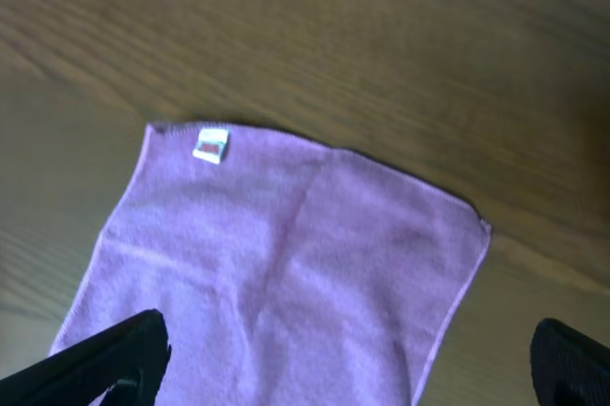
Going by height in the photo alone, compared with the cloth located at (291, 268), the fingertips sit lower.
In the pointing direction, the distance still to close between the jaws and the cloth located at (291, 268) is 0.178 m.
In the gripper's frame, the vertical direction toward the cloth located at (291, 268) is down.
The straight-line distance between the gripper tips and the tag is 0.248 m.
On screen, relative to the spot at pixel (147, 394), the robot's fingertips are higher.
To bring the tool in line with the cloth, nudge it left.
